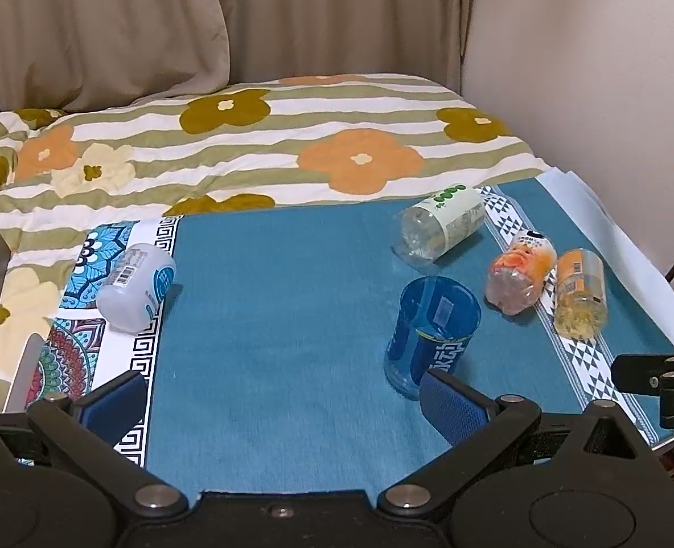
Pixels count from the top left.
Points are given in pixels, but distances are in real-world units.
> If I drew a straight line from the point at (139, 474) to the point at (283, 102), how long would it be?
121.0 centimetres
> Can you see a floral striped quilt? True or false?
true
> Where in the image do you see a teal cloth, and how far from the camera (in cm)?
(280, 314), 41.4 centimetres
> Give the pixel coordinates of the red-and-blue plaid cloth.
This image doesn't seem to have a red-and-blue plaid cloth in it.
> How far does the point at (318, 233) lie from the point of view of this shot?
50.1 centimetres
